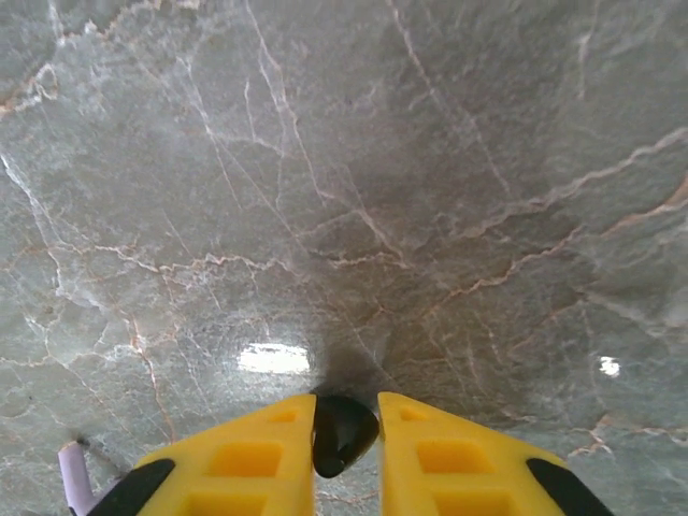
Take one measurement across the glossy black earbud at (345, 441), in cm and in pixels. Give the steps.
Physical size ≈ 1.5 cm
Opposite edges: (344, 470), (347, 397)
Apparent size = sqrt((347 - 344)^2 + (470 - 397)^2) = 73 px
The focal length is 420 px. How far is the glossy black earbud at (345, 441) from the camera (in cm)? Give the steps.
Distance = focal length * physical size / apparent size = 420 * 1.5 / 73 = 8.6 cm
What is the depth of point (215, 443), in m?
0.068
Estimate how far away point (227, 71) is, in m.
0.076
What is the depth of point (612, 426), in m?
0.085
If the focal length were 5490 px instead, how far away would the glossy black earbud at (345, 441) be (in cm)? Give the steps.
Distance = focal length * physical size / apparent size = 5490 * 1.5 / 73 = 112.8 cm
